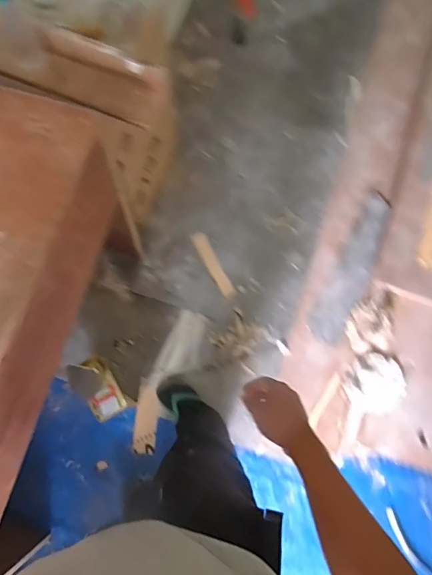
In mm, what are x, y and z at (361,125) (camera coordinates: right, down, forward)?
(565, -630, 1674)

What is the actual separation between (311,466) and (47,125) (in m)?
0.701

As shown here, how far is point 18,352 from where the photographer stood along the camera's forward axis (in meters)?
0.718

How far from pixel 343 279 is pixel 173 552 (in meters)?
1.239

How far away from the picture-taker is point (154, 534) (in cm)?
42.5

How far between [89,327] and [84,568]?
1.114 m

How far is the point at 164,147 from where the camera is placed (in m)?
1.442

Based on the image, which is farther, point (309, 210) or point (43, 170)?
point (309, 210)

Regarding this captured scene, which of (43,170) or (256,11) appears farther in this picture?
(256,11)

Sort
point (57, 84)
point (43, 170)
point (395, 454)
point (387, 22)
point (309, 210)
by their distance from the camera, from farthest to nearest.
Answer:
point (387, 22), point (309, 210), point (395, 454), point (57, 84), point (43, 170)

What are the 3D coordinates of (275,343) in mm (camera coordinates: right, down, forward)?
(197, 186, 1428)

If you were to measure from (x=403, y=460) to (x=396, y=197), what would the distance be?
0.885 m

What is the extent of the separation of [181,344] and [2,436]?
0.738m

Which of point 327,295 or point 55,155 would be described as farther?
point 327,295

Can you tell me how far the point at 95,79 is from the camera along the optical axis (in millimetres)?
944

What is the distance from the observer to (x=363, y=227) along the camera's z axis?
1546mm

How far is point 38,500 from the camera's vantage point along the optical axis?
1308mm

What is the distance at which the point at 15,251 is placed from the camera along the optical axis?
70.4 cm

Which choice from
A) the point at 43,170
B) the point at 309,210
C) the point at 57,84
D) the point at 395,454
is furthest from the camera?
the point at 309,210

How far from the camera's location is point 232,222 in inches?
62.81

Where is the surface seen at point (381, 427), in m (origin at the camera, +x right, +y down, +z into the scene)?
(0.495, 0.421, 1.296)

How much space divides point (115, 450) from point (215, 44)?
1525mm

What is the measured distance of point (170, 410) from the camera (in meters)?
1.370
